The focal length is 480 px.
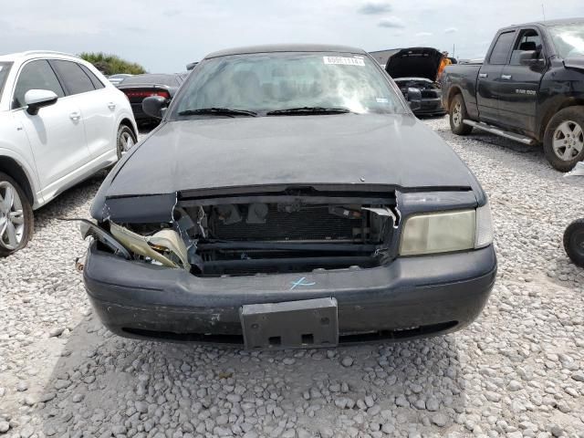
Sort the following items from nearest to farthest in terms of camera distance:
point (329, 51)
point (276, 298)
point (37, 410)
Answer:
point (276, 298)
point (37, 410)
point (329, 51)

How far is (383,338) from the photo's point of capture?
6.45ft

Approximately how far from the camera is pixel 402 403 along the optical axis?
2086 mm

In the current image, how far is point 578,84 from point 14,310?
19.3ft

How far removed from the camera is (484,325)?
2672 millimetres

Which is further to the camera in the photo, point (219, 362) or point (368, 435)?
point (219, 362)

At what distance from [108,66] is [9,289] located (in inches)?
1390

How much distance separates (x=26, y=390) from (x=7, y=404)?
0.11 m

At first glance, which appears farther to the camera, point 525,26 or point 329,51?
point 525,26

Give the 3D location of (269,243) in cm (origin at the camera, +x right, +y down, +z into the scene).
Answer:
(-10, 11, 215)

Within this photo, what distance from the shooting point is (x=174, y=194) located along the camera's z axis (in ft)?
6.59

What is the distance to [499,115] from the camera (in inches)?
271

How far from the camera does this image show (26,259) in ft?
12.3

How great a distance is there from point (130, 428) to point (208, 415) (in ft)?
1.05

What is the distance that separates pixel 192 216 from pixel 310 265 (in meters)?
0.58

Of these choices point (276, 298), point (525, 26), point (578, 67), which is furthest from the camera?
point (525, 26)

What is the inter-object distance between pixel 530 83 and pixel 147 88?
6760 mm

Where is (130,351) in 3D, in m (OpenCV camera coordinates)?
(-0.85, 0.70, 2.51)

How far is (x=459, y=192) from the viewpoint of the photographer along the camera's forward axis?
2.02 meters

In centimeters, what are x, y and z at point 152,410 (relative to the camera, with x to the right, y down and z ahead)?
(-61, 84, 209)

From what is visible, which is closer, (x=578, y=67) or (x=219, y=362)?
(x=219, y=362)

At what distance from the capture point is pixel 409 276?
1844 millimetres

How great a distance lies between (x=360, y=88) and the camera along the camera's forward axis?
3227 mm
